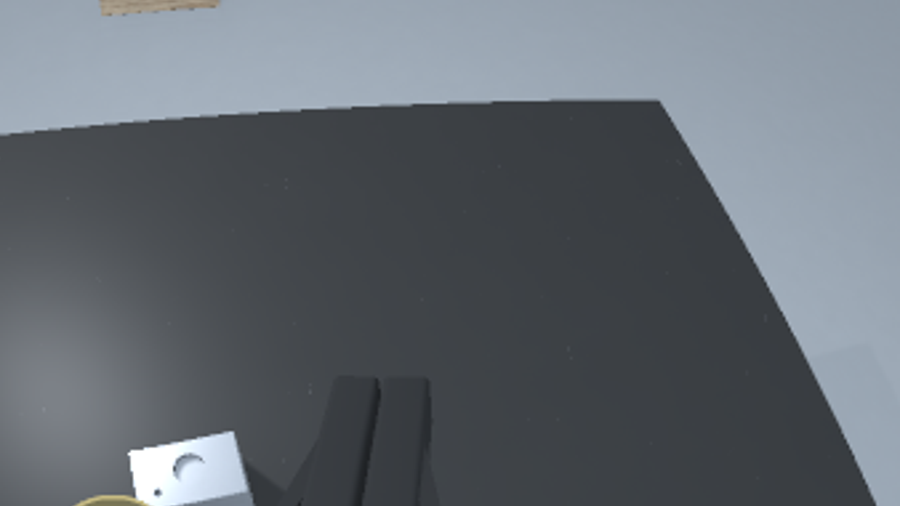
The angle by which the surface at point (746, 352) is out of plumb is 90°.
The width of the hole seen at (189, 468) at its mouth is 0.019 m.
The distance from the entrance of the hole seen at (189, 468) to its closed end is 0.005 m.
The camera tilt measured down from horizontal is 51°.
